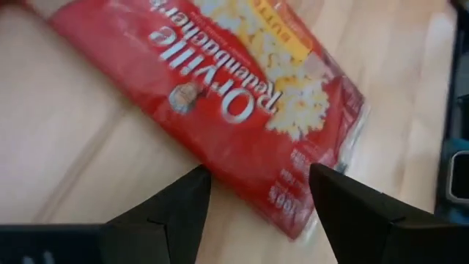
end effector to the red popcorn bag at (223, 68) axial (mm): 7
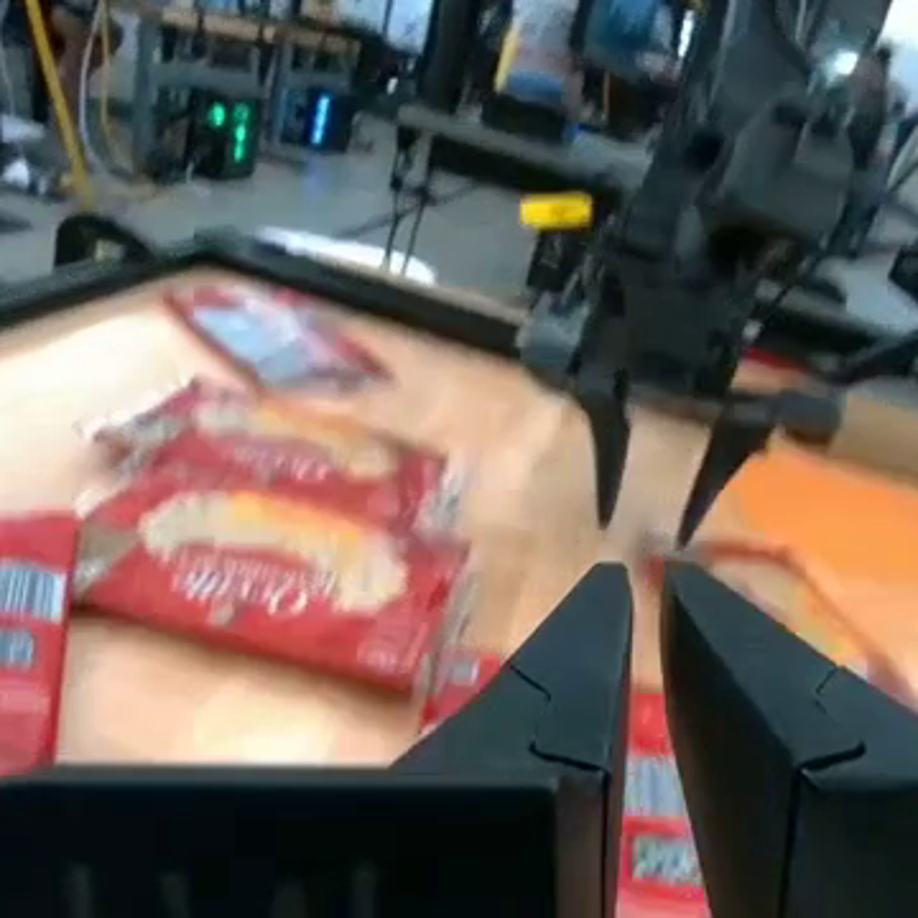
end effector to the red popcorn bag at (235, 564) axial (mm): 214
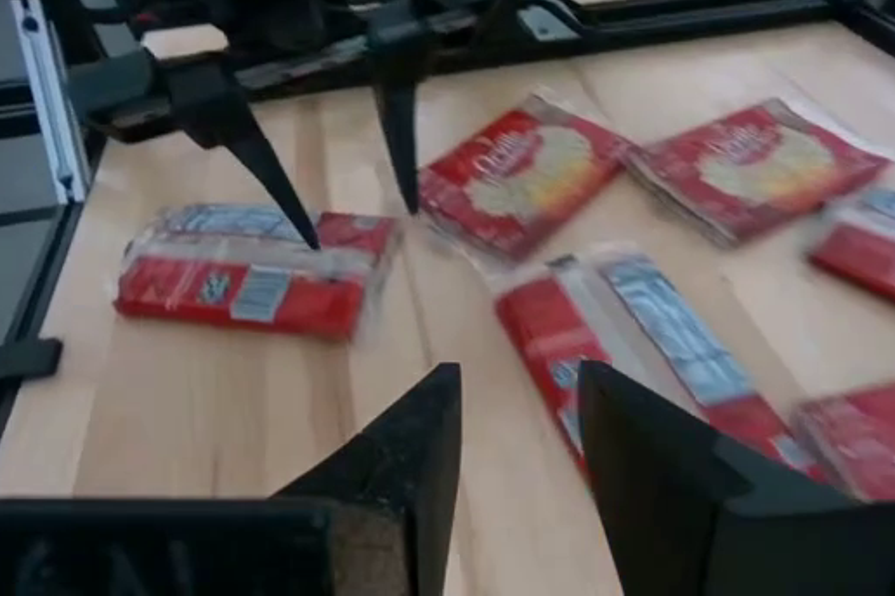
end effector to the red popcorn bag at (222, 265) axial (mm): 232
